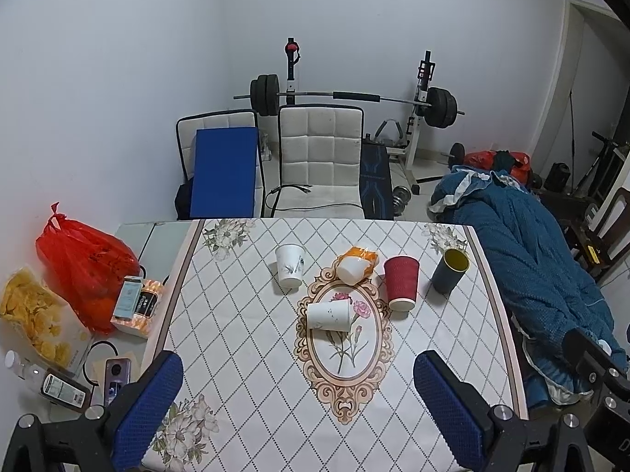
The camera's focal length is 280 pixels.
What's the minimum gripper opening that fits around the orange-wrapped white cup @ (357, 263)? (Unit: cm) approximately 10.0 centimeters
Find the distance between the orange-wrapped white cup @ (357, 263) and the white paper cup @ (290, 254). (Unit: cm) approximately 15.2 centimeters
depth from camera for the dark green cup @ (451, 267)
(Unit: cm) approximately 60.2 centimeters
